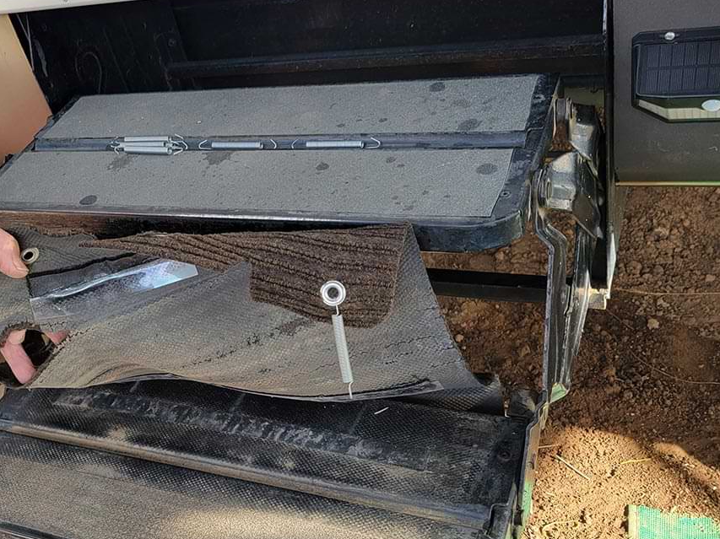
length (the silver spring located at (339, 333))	97 millimetres
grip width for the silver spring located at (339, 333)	9 millimetres
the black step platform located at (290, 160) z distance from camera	1019 millimetres
